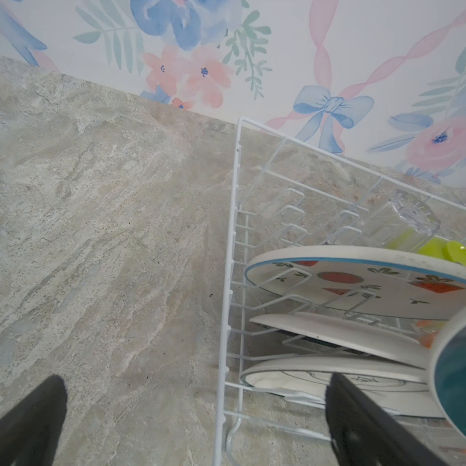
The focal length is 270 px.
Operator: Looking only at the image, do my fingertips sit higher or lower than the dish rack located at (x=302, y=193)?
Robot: lower
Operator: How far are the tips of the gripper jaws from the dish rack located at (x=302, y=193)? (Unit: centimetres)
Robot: 42.4
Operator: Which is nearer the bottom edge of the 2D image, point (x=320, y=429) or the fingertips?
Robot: point (x=320, y=429)
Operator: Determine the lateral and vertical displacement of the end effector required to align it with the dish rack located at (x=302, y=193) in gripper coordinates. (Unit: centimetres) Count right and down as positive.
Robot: [18.7, 5.7]
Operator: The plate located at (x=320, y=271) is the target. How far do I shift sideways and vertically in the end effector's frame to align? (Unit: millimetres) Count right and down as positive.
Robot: [125, 59]
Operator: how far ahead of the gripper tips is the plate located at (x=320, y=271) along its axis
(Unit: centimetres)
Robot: 15.7
